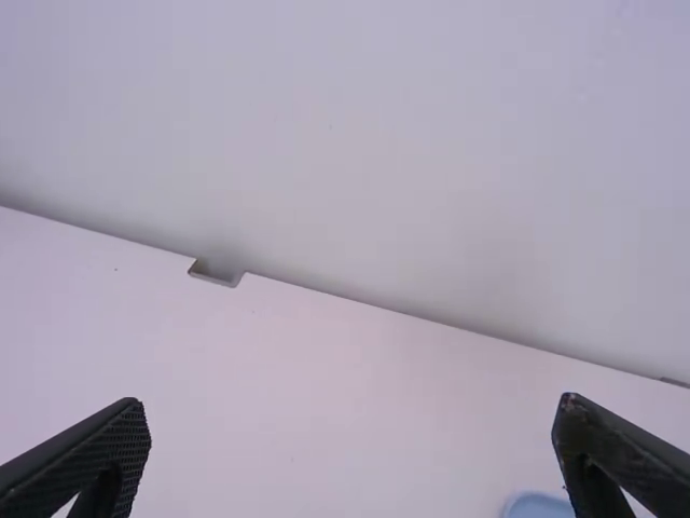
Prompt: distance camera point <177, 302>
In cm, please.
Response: 48.3 centimeters

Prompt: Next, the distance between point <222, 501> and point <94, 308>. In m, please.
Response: 0.258 meters

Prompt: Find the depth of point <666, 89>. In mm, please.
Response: 332 millimeters

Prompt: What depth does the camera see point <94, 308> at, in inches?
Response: 18.2 inches

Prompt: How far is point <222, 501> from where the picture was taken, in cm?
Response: 33.9 centimeters

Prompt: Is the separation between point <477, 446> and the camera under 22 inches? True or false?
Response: true

